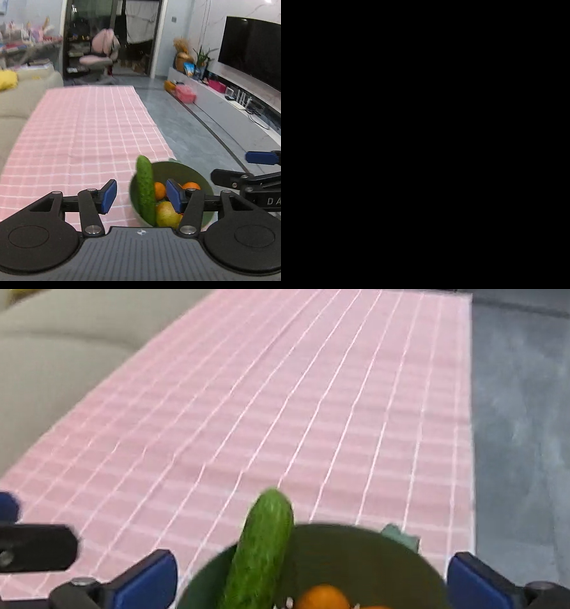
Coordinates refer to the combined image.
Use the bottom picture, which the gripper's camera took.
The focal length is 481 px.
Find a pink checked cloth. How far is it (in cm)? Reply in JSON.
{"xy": [296, 397], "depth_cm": 67.4}
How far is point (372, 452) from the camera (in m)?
0.568
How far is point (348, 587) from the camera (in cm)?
37.6
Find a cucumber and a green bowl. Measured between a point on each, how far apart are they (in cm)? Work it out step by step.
Cucumber: at (252, 589), depth ≈ 31.0 cm
Green bowl: at (372, 557), depth ≈ 36.1 cm
Difference in the image plane ≈ 8.6 cm
Depth difference = 36.1 - 31.0 = 5.1 cm
Distance = √(difference in the image plane² + depth difference²) = √(8.6² + 5.1²) = 10.0 cm
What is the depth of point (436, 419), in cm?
61.9
